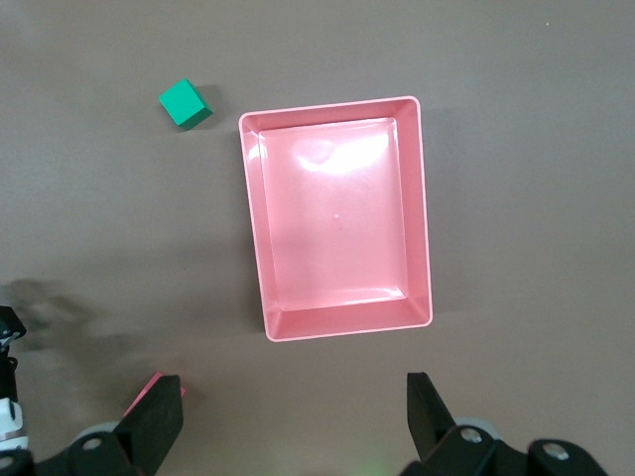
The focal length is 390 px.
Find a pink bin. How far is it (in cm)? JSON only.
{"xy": [335, 185], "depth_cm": 61.6}
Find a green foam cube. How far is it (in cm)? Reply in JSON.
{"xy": [184, 103], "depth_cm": 54.6}
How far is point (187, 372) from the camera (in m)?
0.666
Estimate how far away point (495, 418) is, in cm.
68.8
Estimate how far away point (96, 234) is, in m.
0.625
